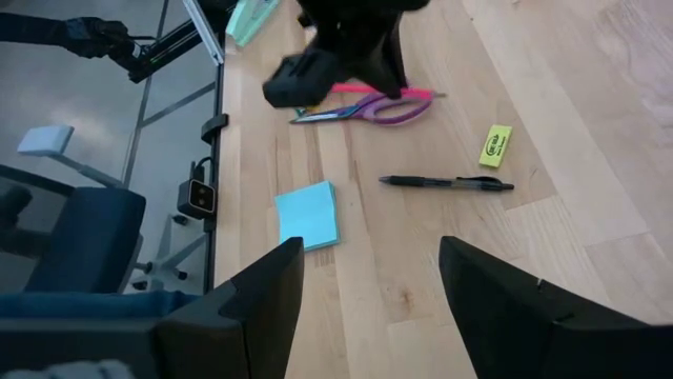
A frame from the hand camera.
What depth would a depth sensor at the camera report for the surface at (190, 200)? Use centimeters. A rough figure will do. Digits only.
47
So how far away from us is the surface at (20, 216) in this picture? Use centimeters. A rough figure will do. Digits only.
123
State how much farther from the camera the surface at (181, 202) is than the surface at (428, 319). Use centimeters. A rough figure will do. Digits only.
15
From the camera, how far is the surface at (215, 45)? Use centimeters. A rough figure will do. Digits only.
66
